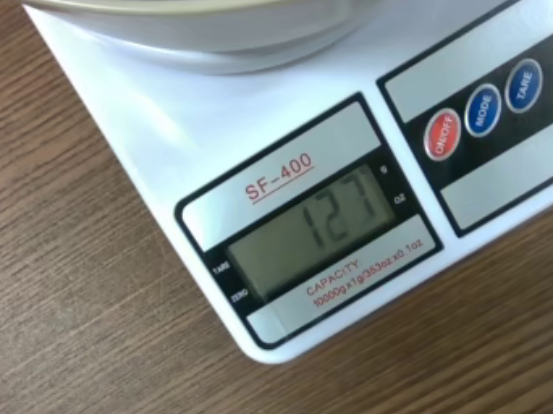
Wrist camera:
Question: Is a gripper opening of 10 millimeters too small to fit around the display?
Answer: Yes

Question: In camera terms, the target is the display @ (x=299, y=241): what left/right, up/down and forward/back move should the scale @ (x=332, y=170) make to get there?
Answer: Left 10 millimeters, down 21 millimeters, forward 4 millimeters

